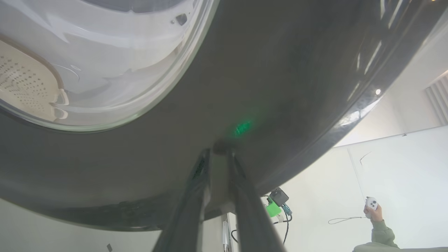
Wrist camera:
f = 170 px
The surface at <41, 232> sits 14.6 in from the camera.
